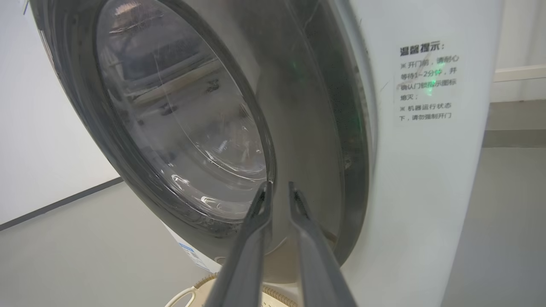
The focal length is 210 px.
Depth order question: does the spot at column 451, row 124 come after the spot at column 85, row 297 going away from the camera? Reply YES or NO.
NO.
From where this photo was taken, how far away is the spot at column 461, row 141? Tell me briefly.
Its depth is about 11.5 centimeters.
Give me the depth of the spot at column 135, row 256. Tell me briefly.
Close to 74.1 centimeters.
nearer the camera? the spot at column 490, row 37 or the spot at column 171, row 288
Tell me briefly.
Should be the spot at column 490, row 37.
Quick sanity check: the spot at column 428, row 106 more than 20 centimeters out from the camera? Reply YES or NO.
NO.
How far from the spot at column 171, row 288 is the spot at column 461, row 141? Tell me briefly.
About 73.7 centimeters, straight-line.
